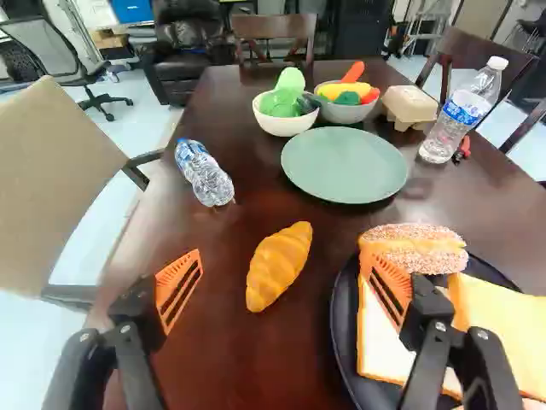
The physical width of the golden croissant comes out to 0.064 m.
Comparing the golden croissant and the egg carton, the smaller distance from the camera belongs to the golden croissant.
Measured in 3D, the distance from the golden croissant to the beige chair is 0.588 m.
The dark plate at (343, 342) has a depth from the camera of 0.221 m.
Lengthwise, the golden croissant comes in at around 0.134 m.
